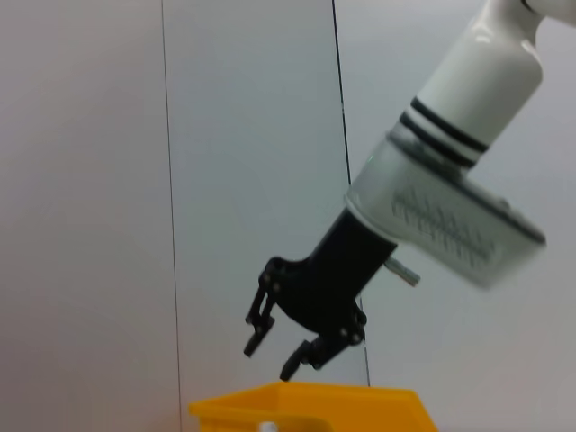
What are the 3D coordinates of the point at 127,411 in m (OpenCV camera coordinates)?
(-0.159, 0.199, 0.567)

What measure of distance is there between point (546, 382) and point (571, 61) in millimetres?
458

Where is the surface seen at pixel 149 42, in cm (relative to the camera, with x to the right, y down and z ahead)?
(-16.2, -21.5, 67.5)

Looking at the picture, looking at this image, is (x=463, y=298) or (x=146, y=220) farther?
(x=463, y=298)

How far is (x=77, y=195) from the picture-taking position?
22.17 inches

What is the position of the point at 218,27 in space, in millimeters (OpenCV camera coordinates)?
(-90, -270, 778)

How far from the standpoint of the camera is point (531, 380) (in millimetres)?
782

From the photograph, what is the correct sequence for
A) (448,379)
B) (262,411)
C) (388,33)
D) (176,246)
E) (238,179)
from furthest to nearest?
(388,33)
(448,379)
(238,179)
(176,246)
(262,411)

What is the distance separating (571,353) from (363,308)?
1.043ft

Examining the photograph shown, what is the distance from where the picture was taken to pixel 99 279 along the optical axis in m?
0.566

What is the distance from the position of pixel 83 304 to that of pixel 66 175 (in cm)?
13.1

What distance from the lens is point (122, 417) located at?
56.2 cm

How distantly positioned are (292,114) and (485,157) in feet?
1.008

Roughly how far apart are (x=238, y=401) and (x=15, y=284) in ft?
0.855

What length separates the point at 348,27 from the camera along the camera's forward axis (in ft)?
3.316

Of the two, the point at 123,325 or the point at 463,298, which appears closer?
the point at 123,325

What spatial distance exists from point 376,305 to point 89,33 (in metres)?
0.603

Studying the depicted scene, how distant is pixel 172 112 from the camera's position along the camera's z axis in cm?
68.3

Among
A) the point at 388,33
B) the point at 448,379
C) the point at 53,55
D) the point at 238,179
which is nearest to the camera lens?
the point at 53,55

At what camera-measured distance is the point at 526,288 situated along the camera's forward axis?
0.796m

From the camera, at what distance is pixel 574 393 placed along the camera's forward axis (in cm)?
75.0

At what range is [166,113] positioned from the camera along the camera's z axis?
67.6cm

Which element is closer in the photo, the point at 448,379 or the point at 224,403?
the point at 224,403
